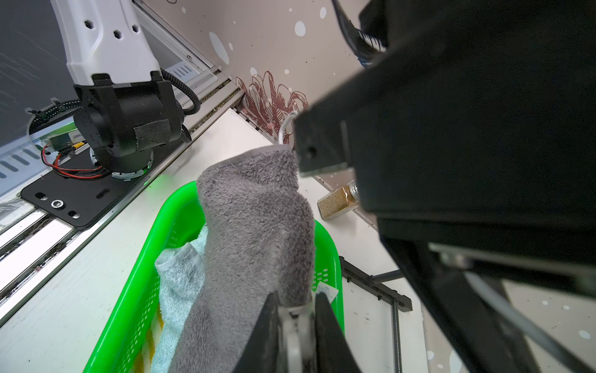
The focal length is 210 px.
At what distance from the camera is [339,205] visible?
470mm

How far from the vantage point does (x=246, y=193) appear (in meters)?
0.13

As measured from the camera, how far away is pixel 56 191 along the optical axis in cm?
25.0

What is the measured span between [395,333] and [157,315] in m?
0.49

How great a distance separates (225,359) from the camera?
0.14 meters

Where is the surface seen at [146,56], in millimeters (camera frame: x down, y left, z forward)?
(-120, 152, 211)

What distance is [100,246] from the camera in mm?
258

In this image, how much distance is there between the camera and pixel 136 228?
28.8cm

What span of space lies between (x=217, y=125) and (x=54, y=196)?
0.874 feet

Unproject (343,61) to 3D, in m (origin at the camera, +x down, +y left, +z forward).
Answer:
(-0.239, -0.099, 0.436)

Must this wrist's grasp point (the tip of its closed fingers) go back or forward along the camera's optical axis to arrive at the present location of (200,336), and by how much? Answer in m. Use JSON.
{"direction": "forward", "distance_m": 0.058}

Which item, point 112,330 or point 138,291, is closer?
point 112,330

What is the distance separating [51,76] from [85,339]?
33.2cm

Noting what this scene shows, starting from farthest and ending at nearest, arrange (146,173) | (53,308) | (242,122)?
(242,122), (146,173), (53,308)

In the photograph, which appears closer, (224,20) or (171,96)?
(171,96)

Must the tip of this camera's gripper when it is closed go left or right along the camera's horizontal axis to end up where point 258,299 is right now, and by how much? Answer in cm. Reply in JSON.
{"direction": "left", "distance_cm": 2.3}

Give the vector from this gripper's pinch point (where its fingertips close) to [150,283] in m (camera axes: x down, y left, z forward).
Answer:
(0.040, 0.143, 0.108)

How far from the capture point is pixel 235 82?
0.53 m

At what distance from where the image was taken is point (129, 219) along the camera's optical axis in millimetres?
287

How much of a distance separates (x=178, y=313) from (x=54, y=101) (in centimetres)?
32.1

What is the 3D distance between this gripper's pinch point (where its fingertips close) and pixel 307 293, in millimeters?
6

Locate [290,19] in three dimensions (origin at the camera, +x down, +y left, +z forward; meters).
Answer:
(-0.305, 0.013, 0.415)

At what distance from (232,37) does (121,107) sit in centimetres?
35.5

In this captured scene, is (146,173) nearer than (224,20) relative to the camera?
Yes

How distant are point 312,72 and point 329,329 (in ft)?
1.58

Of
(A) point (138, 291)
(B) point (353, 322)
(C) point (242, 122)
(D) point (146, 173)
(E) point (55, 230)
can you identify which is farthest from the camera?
(C) point (242, 122)

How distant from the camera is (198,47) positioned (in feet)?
1.64
